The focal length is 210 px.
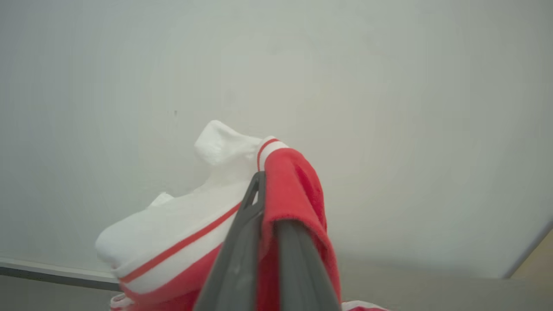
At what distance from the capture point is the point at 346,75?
408 mm

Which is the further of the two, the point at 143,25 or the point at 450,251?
the point at 450,251

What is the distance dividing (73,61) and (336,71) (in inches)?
19.74

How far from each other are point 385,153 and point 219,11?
16.92 inches

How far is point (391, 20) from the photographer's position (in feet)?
1.25

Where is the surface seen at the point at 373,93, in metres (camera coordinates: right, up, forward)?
(0.197, 0.122, 0.418)

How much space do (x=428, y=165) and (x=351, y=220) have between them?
0.702 feet

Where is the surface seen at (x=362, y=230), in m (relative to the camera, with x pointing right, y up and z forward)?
(0.208, -0.180, 0.494)

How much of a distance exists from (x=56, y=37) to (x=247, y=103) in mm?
369

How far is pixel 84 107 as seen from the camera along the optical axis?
403 mm

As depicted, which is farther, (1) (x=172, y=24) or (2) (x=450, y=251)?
(2) (x=450, y=251)

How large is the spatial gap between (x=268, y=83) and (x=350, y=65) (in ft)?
0.53

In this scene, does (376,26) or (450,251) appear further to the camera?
(450,251)

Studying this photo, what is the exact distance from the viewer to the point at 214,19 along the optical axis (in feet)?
1.22

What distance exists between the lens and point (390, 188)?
1.560 feet

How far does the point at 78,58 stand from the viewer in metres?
0.38

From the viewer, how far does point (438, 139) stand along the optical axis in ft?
1.46

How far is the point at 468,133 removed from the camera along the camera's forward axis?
44.5 centimetres

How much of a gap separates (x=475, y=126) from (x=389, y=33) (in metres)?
0.28

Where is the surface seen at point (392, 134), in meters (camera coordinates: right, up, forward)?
(0.248, 0.041, 0.440)

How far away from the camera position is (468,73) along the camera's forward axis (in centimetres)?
40.8
